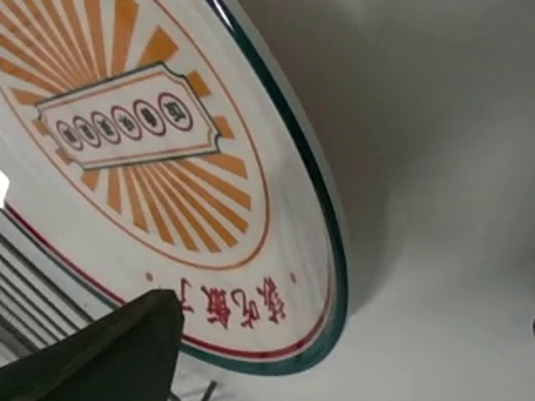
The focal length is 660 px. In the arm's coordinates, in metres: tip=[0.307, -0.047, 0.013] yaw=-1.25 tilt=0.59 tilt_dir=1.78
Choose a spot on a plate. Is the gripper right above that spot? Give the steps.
Plate: at (72, 49)
Going straight down, the gripper lands at: (407, 245)
Offset right in the picture ≈ -0.112 m
Offset up in the picture ≈ 0.020 m
Picture right, in the arm's axes = (cos(yaw), sin(yaw)) = (cos(-1.25), sin(-1.25)) = (0.315, -0.949)
Picture up, in the arm's axes = (-sin(yaw), cos(yaw)) = (0.949, 0.315)
Move = offset right × picture right + offset up × picture up = -0.112 × (0.315, -0.949) + 0.020 × (0.949, 0.315) = (-0.016, 0.113) m
Target = tip + move = (0.307, -0.047) + (-0.016, 0.113) = (0.291, 0.066) m
Distance to move = √((-0.016)² + 0.113²) = 0.114 m
Lined up (within 0.02 m)? 0.114 ≥ 0.02, so no
